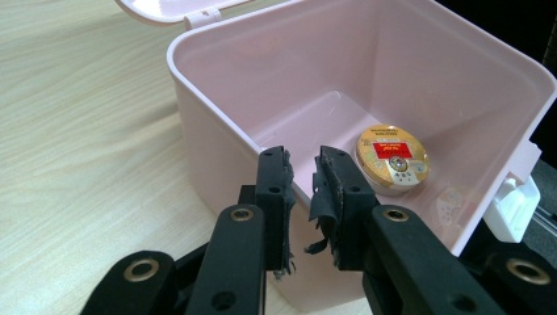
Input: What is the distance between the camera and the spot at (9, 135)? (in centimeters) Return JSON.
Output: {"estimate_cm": 23.3}
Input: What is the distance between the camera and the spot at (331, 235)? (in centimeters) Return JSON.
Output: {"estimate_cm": 8.2}
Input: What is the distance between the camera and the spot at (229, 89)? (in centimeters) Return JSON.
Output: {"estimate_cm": 20.1}
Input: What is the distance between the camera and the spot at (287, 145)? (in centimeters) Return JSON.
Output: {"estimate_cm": 27.9}
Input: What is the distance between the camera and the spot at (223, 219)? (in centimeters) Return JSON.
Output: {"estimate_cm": 6.9}
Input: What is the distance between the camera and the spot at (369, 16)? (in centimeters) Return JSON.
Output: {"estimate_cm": 25.9}
